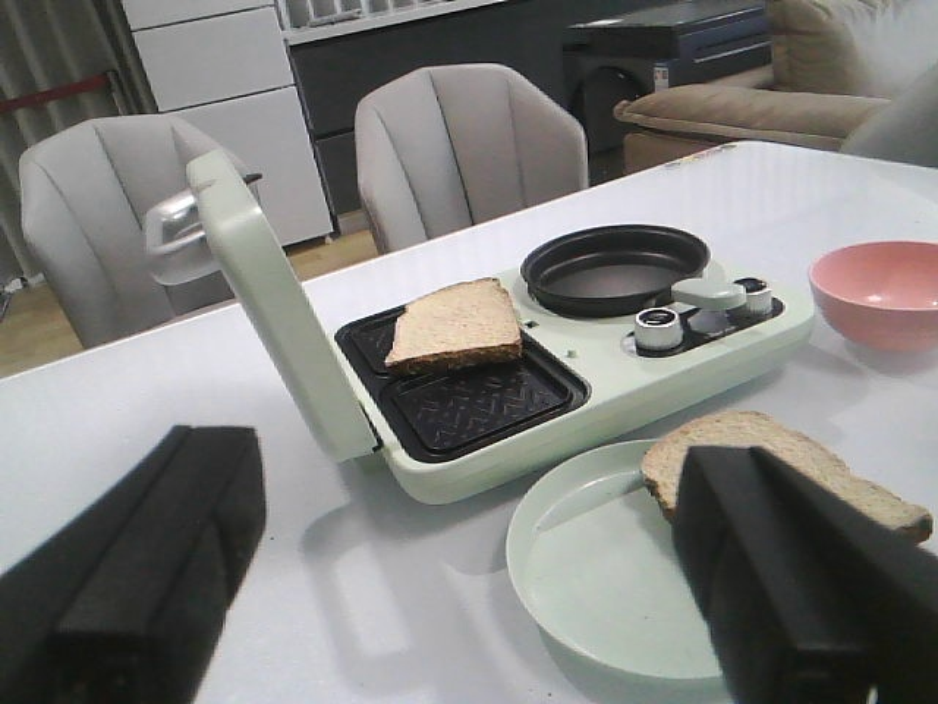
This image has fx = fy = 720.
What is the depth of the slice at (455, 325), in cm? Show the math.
Real span: about 10.1 cm
Edges: (394, 335), (515, 316)
Span in pixels = sqrt((515 - 394)^2 + (335 - 316)^2) = 122 px
Depth = focal length * real span / span in pixels = 720 * 10.1 / 122 = 59.6 cm
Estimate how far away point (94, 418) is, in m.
0.709
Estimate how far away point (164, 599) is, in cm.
7.4
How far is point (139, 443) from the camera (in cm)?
65.3
